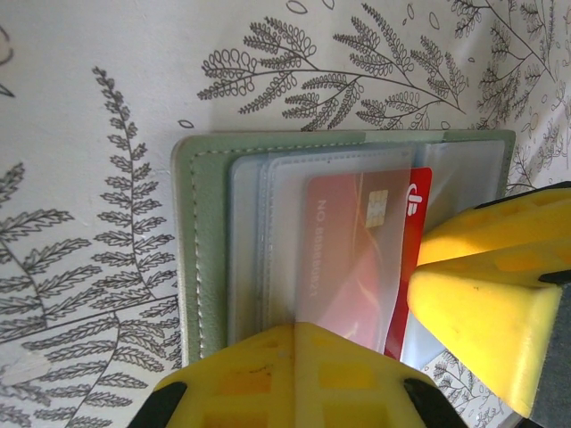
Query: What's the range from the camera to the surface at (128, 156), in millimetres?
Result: Approx. 68 millimetres.
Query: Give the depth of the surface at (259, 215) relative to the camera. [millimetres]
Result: Approx. 82 millimetres.
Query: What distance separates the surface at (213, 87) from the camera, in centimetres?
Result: Approx. 7.5 centimetres.
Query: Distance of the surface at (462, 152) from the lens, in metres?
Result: Approx. 0.136 metres.
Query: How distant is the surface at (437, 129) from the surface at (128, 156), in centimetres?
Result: Approx. 10.9 centimetres.
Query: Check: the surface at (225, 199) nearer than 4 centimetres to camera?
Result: No.
